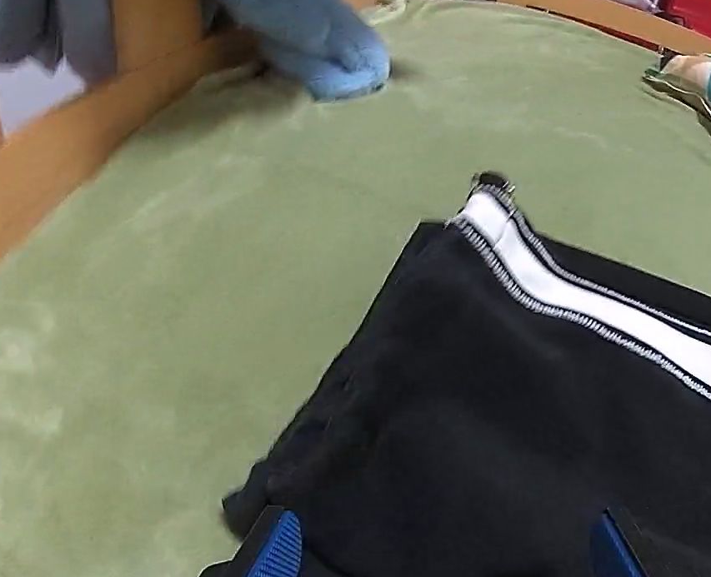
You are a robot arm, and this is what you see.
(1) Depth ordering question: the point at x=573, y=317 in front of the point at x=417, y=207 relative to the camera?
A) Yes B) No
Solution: A
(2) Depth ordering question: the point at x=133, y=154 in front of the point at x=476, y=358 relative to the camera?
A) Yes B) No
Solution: B
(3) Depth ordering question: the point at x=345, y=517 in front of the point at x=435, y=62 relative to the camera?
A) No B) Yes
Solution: B
